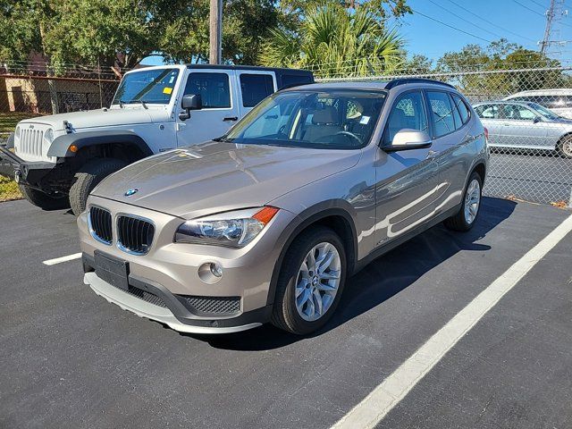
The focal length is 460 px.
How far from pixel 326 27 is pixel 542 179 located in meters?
6.61

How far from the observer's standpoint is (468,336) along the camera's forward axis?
321 centimetres

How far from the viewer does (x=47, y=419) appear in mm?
2391

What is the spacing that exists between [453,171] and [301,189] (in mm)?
2423

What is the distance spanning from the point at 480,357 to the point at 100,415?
232 centimetres

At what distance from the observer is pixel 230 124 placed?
686 centimetres

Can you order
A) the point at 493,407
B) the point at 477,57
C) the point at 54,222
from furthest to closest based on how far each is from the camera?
the point at 477,57 → the point at 54,222 → the point at 493,407

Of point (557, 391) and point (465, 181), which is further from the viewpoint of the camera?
point (465, 181)

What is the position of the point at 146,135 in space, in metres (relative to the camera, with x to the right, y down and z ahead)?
(-1.80, -1.02, 5.87)

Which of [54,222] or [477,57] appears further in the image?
[477,57]

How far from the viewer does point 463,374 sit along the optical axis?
2.78m

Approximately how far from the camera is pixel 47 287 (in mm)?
4004

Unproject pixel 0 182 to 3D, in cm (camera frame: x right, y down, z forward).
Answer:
(-502, -56, 802)

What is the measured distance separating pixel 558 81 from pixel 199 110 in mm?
14571

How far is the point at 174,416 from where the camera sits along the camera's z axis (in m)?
2.42

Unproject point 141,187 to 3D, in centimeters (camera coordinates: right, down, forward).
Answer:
(-97, -18, 308)

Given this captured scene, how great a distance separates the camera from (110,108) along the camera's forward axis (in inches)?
258

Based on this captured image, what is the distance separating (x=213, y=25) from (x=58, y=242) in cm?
649

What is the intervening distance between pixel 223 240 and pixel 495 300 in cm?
246

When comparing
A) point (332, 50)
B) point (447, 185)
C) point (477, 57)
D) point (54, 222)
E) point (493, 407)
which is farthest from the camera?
point (477, 57)

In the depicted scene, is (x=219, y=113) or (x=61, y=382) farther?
(x=219, y=113)

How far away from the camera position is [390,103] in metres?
3.87

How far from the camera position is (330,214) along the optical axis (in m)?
3.06
